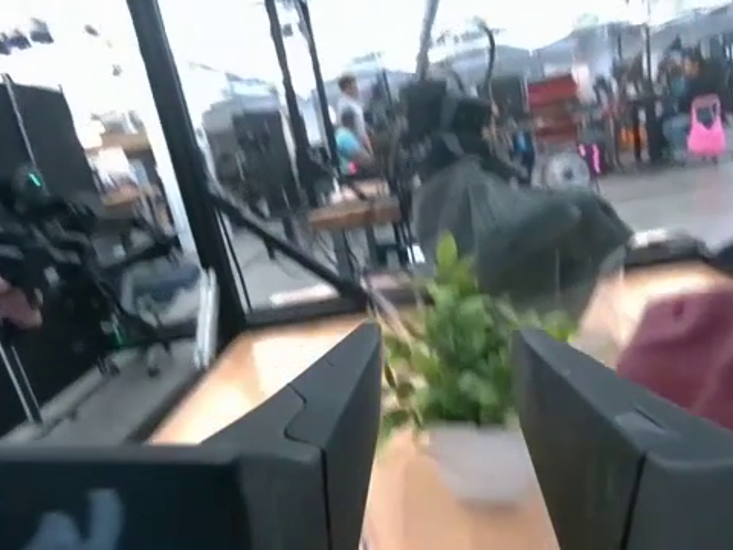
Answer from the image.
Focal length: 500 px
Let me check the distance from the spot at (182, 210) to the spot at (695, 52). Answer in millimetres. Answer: ~5082 mm.
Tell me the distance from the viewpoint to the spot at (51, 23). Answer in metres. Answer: ~3.161 m.
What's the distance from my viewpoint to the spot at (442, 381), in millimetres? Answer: ~305 mm.
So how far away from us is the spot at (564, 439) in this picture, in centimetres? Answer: ~7.7 cm.
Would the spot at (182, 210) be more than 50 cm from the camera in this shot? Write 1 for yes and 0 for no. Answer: 1
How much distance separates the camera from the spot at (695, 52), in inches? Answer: ~166.7 in.
